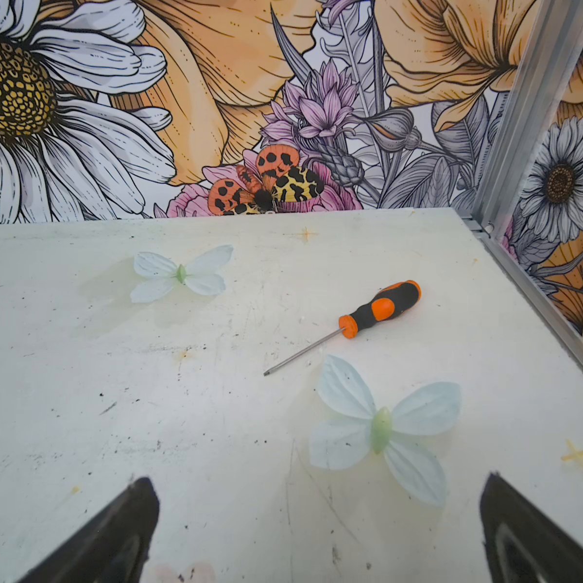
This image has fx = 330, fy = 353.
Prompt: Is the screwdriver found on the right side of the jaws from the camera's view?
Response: Yes

